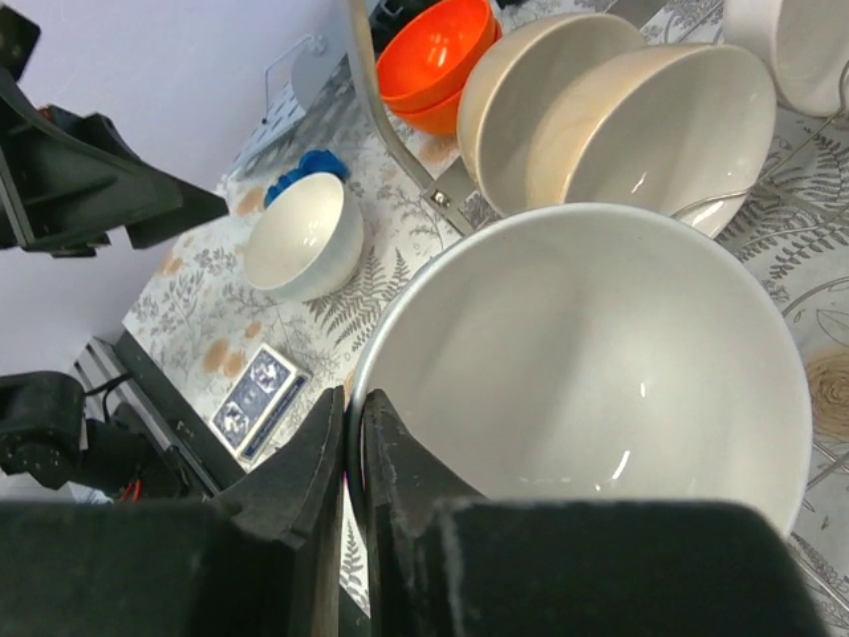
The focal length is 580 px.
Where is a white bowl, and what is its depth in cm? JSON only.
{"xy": [581, 358], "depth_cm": 17.9}
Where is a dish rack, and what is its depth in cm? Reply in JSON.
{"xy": [449, 189], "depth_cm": 39.7}
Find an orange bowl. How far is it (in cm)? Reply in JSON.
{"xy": [429, 59], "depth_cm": 49.6}
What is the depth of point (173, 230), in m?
0.409
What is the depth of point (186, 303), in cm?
69.5
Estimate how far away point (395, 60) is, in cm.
50.6
